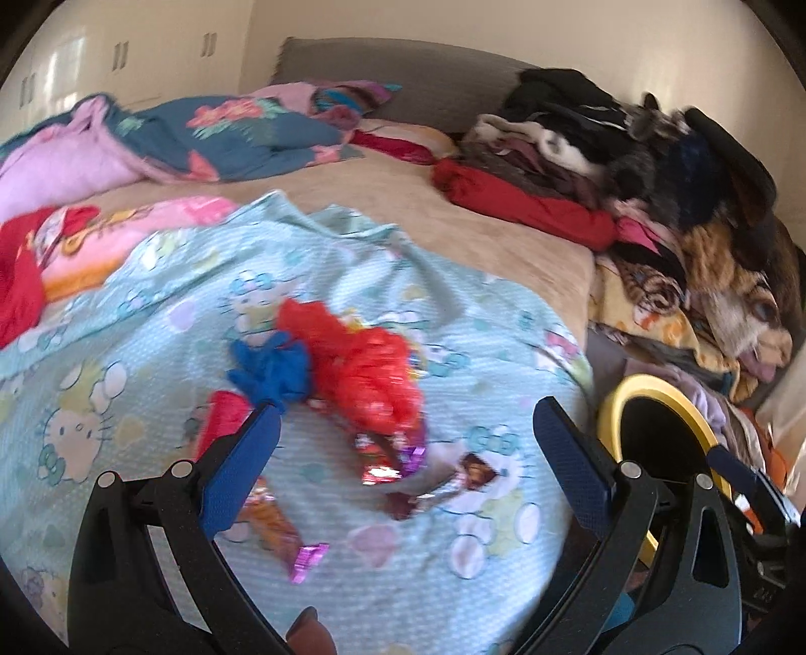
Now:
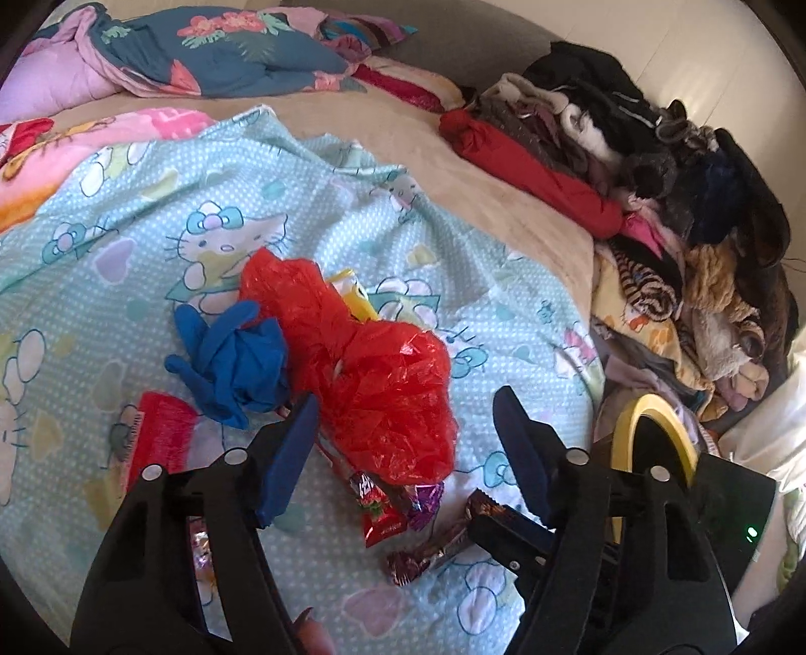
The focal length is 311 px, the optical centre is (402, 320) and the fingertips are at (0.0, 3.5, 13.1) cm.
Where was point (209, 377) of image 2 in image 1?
[258, 379]
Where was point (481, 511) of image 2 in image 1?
[471, 470]
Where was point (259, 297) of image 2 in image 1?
[289, 329]
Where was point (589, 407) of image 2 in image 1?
[578, 394]
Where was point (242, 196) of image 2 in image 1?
[270, 265]
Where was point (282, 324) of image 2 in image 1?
[305, 343]
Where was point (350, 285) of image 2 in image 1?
[352, 318]
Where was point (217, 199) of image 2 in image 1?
[252, 268]
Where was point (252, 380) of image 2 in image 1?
[287, 378]
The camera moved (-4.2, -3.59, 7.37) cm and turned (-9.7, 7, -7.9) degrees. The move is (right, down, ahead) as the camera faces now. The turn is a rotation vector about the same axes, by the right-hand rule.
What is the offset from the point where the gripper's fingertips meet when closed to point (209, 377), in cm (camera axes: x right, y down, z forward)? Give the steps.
Same point in image 1: (258, 379)
Lens distortion: significant, but it mostly cancels in the depth
Corrected for the turn = (258, 379) rotated by (9.7, -7, 7.9) degrees = (208, 304)
Parallax in y = 304 - 377 = -73 px
Pixels from centre = 304 - 320 = -16 px
Depth = (focal length * move down - pixels from centre * move ahead) / parallax = (311 * (-3.59) - (-16) * 7.37) / (-73) = (-1116.49 - (-117.92)) / (-73) = -998.57 / (-73) = 13.7 cm
Right of the camera ≈ -10.1 cm
Down from the camera ≈ 3.0 cm
From the fingertips = (right, down, depth) - fingertips = (-10.1, 3.0, 13.7) - (0.0, 3.5, 13.1) = (-10.1, -0.5, 0.6) cm
Between the fingers? no
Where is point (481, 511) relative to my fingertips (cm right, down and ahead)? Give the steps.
Same point in image 1: (471, 470)
Lens distortion: too large to triangulate
Depth by eye ≈ 15.2 cm
Right of the camera ≈ 4.6 cm
Down from the camera ≈ 11.2 cm
From the fingertips = (right, down, depth) - fingertips = (4.6, 11.2, 15.2) - (0.0, 3.5, 13.1) = (4.6, 7.7, 2.1) cm
Between the fingers? no
